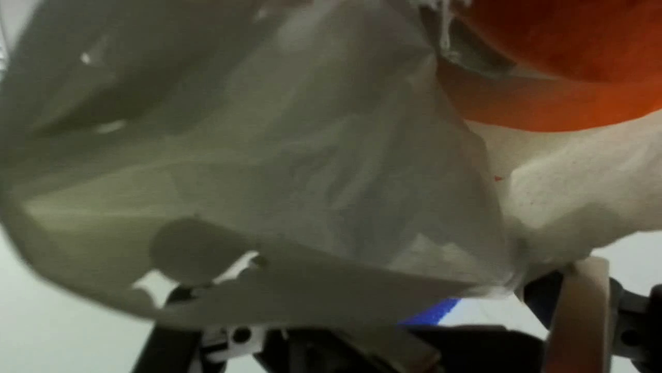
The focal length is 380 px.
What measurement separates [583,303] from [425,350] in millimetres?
53

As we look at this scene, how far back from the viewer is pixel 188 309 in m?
0.094

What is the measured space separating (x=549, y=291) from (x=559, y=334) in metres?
0.052

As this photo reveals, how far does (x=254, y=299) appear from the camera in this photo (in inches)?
4.22

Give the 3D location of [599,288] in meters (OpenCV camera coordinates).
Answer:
(0.078, 0.029, 0.111)

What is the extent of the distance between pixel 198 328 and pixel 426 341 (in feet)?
0.168

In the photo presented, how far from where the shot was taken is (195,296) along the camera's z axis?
0.099m

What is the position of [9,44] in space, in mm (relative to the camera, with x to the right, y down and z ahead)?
(-182, -81, 214)

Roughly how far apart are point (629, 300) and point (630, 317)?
2.7cm

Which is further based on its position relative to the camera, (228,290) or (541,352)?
(228,290)

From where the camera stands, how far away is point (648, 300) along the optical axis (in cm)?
11.6

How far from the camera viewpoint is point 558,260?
0.439ft

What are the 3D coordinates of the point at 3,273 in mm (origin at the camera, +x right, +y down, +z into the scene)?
(-223, 58, 257)

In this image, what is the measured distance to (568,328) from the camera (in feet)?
0.287

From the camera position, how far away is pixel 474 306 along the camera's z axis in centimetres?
18.7

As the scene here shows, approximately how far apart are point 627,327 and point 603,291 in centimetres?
2.5

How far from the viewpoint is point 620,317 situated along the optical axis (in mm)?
91

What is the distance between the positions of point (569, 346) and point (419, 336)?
0.030 m

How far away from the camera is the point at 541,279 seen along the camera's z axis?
0.136m

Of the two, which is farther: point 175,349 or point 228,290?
point 228,290
